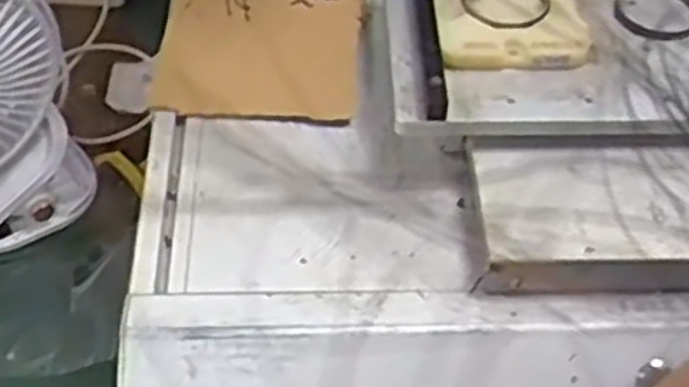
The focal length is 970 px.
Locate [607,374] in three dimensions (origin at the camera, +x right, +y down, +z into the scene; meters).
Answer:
(0.119, 0.082, 0.434)

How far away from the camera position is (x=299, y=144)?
51.0 centimetres

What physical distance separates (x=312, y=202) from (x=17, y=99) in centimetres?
23.9

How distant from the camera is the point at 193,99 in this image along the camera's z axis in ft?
1.830

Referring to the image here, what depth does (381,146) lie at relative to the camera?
510 mm

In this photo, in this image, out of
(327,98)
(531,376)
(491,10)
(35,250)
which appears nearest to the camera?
(531,376)

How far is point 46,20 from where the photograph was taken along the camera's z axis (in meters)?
0.578

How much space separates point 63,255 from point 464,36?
34.0cm

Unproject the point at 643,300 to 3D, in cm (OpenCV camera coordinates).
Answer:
(13.9, 5.0, 44.7)

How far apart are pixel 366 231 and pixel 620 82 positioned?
148mm

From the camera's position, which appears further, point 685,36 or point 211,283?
point 685,36

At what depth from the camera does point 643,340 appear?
0.440 m

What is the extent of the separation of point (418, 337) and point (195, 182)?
0.462 feet

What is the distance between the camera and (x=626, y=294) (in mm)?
447

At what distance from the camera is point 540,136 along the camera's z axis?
469 mm

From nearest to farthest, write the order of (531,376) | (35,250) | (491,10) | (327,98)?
(531,376) < (491,10) < (327,98) < (35,250)

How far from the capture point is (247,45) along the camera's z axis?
561 millimetres

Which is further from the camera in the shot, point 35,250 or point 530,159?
point 35,250

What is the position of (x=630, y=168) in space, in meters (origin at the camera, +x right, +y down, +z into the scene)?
(0.137, -0.012, 0.463)

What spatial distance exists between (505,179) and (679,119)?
9.5cm

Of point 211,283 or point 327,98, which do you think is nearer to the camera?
point 211,283

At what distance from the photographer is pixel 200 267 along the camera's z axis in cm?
45.6

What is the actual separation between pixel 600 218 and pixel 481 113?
0.076m
